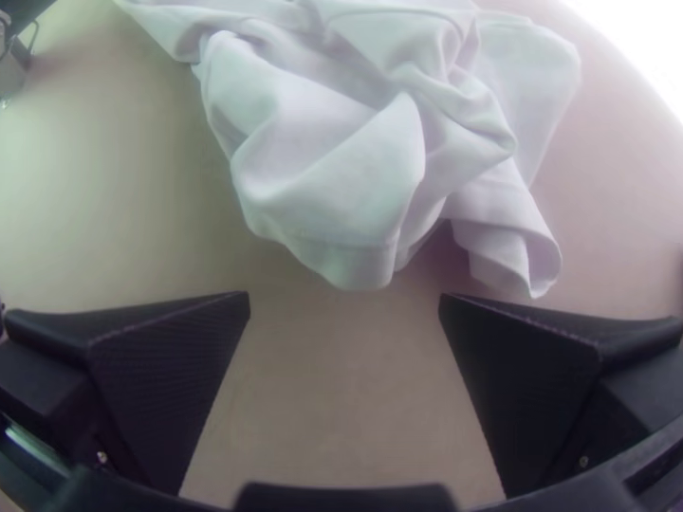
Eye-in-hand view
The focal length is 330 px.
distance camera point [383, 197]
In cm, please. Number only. 9.9
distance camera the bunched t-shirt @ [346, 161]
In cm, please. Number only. 10.2
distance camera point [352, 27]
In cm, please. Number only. 12.9
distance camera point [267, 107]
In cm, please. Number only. 11.1
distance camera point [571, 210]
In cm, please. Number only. 18.0
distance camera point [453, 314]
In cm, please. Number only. 10.0
